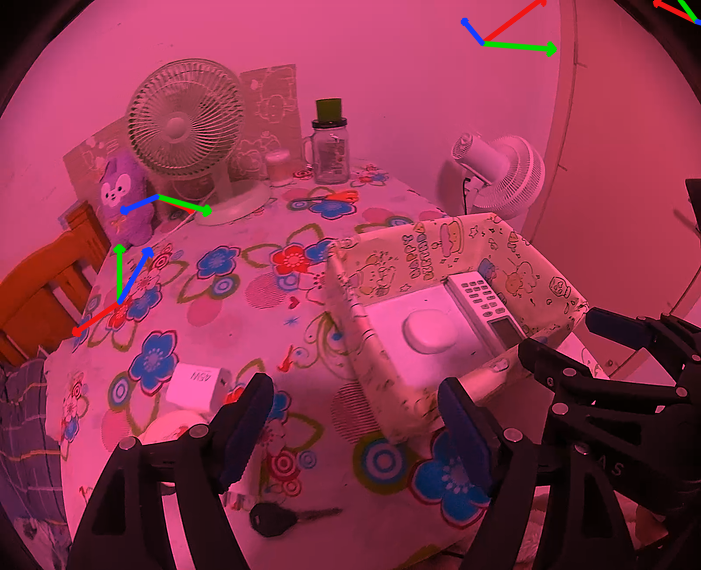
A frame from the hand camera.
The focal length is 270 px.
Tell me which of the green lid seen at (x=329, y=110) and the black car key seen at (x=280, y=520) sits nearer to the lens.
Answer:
the black car key
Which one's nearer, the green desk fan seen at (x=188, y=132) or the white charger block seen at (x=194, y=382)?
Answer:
the white charger block
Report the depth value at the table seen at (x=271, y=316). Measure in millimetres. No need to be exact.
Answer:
299 millimeters
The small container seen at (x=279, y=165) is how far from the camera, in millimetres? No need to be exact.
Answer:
510 millimeters
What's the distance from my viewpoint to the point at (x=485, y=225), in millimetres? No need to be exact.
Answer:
265 millimeters
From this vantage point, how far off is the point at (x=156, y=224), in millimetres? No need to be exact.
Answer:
486 millimeters
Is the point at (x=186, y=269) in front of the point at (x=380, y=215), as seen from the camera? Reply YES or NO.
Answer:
YES
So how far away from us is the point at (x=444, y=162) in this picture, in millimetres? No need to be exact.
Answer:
752 millimeters
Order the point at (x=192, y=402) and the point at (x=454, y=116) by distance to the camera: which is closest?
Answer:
the point at (x=192, y=402)
